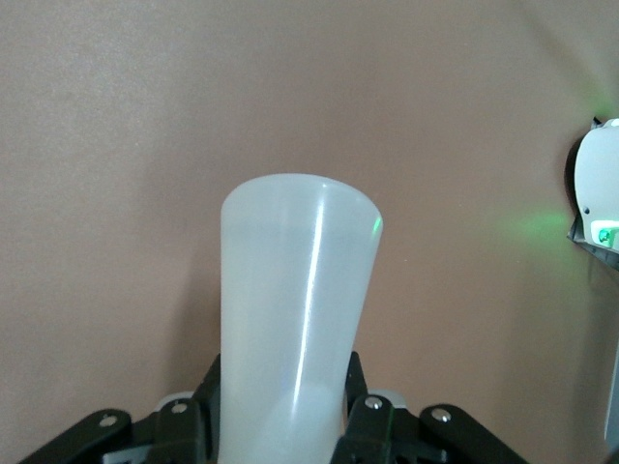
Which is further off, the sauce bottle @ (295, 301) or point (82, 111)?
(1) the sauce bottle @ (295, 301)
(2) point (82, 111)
2
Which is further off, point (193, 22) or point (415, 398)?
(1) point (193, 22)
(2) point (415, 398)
2
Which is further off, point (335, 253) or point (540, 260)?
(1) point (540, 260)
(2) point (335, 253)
1
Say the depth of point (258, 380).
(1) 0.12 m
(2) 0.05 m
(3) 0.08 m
1
